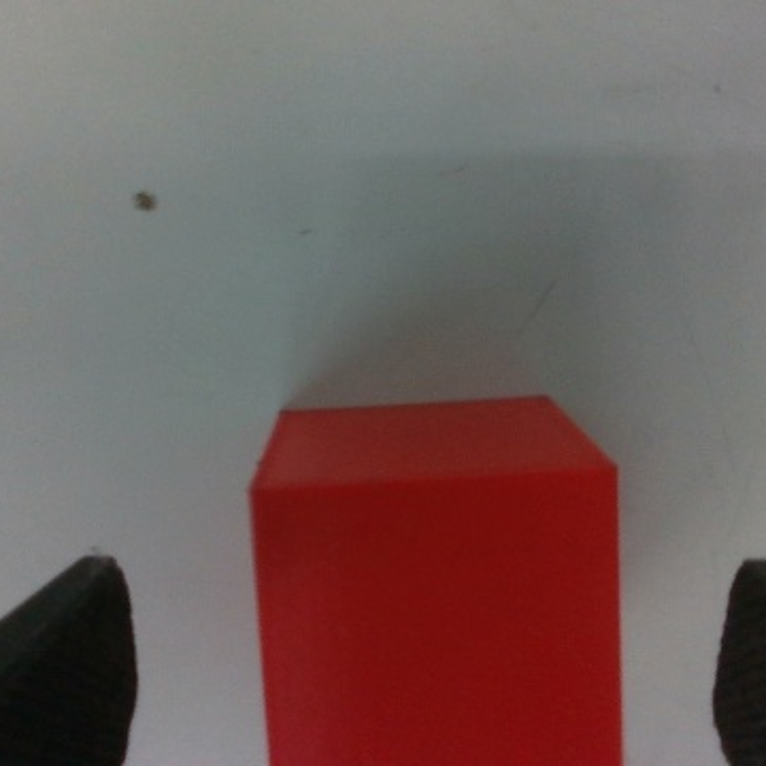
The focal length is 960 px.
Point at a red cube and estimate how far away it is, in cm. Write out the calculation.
Position in the image: (437, 507)
Edges: (258, 588), (617, 580)
Size in the image = √((617 − 258)² + (588 − 580)²) = 359 px
Actual size ≈ 4.6 cm
Depth = focal length × actual size / size in the image = 960 × 4.6 / 359 = 12.3 cm
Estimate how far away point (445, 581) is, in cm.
12.1
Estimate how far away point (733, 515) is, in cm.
17.4
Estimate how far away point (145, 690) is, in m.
0.177
